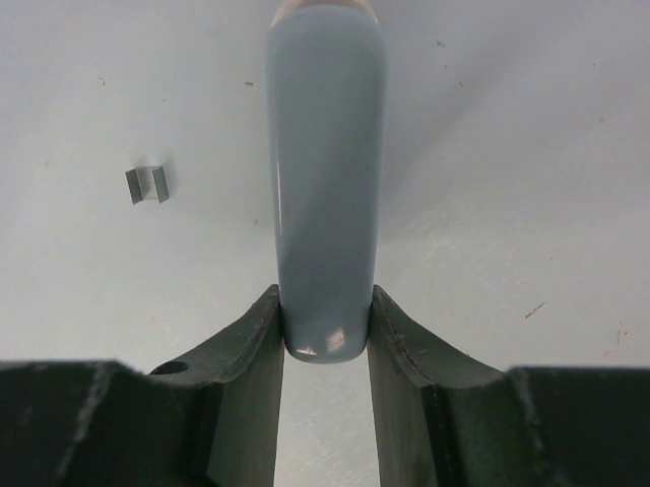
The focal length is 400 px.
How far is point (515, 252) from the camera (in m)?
0.164
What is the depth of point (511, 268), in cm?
16.7
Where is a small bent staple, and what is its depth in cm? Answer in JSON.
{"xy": [147, 184], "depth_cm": 17.4}
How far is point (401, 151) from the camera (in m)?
0.155
